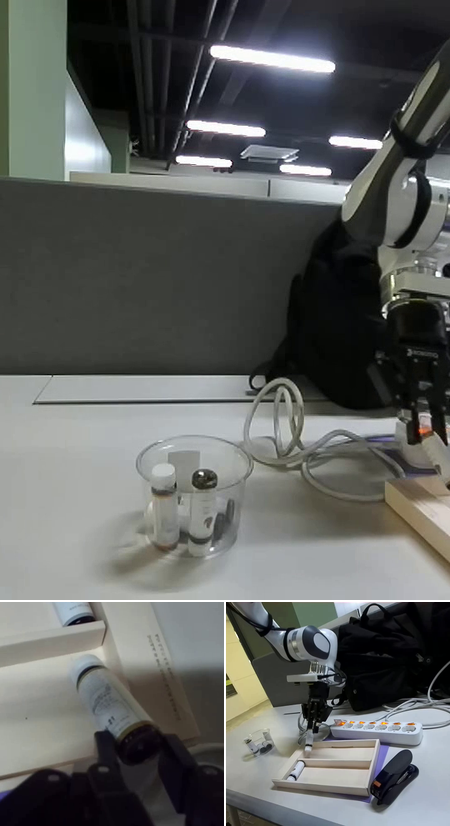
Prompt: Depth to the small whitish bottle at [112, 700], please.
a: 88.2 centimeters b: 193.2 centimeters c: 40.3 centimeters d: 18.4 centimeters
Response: d

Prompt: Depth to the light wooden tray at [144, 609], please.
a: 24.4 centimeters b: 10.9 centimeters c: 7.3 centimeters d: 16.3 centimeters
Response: a

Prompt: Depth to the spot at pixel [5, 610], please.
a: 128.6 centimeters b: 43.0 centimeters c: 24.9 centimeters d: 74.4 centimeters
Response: c

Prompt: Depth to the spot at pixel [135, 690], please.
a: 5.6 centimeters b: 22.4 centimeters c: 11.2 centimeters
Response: b

